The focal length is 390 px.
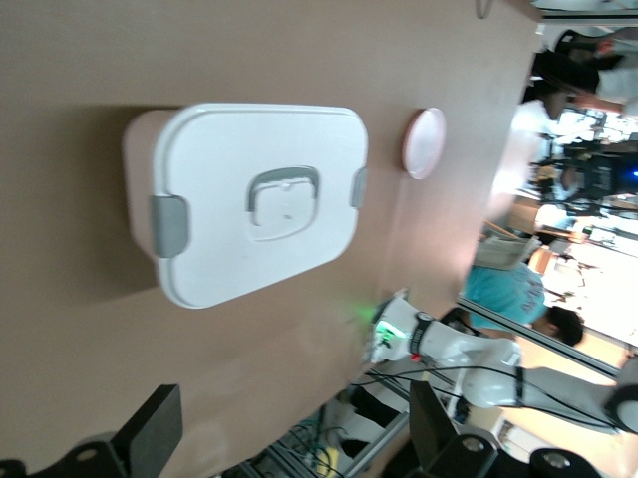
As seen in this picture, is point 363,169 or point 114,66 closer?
point 114,66

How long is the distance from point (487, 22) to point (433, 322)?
0.840 m

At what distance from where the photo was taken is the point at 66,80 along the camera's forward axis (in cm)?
40.6

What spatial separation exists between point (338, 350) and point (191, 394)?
17.88 inches

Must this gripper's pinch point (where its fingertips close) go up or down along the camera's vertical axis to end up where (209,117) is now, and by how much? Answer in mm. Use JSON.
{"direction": "up", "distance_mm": 187}

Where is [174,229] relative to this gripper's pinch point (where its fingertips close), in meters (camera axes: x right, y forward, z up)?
(-0.140, 0.229, 0.076)

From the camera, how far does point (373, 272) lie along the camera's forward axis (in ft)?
3.444

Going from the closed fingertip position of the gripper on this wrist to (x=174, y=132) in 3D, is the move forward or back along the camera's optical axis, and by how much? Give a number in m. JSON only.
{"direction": "forward", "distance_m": 0.198}

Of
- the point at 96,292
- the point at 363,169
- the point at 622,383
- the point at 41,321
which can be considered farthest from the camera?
the point at 622,383

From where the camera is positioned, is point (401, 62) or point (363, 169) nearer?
point (363, 169)

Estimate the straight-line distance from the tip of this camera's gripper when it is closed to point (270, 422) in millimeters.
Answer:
870

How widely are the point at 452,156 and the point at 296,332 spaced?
0.705 m

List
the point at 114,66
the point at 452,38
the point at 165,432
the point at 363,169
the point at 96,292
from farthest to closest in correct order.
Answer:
the point at 452,38, the point at 363,169, the point at 96,292, the point at 114,66, the point at 165,432

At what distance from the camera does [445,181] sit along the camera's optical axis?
3.897ft

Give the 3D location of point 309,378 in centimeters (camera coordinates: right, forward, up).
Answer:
(-3.3, 100.0, -35.2)

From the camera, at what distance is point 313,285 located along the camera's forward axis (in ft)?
2.846

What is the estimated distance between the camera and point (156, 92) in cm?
47.8

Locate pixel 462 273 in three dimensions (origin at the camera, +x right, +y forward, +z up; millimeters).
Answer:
(591, 1630, -128)

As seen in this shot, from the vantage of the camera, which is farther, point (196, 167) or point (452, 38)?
point (452, 38)

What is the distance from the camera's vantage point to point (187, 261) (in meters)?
0.419

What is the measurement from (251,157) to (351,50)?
1.283 ft

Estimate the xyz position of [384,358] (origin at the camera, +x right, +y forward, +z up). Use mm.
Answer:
(191, 1190, -358)

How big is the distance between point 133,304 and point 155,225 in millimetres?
230

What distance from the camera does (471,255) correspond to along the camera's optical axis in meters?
1.634

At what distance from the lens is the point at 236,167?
425 mm

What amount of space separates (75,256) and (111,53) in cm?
24.4

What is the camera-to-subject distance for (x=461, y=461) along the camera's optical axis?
9.7 centimetres
